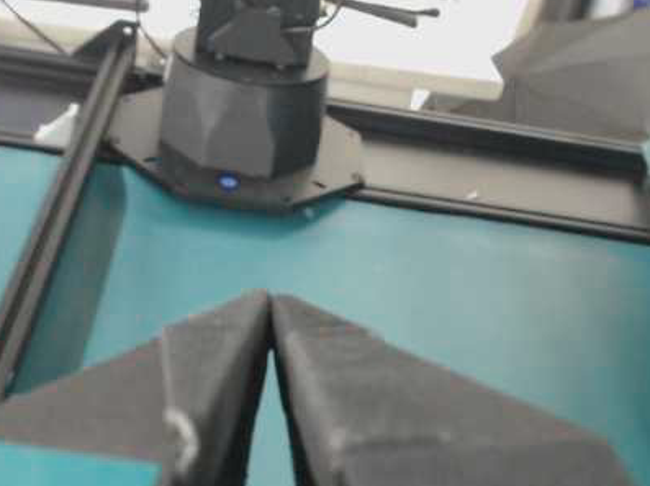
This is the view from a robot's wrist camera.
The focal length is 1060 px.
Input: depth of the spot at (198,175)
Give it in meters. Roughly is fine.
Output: 0.79 meters.
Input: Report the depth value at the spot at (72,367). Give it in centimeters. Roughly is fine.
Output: 60 centimeters.
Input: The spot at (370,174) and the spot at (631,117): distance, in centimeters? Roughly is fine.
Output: 115 centimeters.
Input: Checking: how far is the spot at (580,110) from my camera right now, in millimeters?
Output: 1924 millimeters.
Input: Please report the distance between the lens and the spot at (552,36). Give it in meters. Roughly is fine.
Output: 2.22 meters.
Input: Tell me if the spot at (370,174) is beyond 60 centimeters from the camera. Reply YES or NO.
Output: YES.
